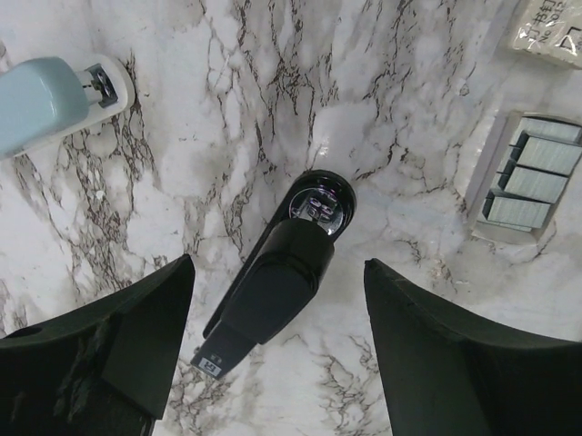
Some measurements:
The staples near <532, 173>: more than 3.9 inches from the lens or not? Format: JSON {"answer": true}
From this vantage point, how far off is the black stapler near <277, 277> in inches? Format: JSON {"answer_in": 5.4}
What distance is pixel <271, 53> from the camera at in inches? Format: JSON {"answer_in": 6.6}
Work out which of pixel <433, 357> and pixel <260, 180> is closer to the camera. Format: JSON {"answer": "pixel <433, 357>"}
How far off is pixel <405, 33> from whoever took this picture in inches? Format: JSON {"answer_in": 5.9}
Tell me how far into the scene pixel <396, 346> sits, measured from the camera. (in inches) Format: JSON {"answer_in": 4.1}
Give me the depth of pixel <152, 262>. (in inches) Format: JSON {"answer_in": 9.5}
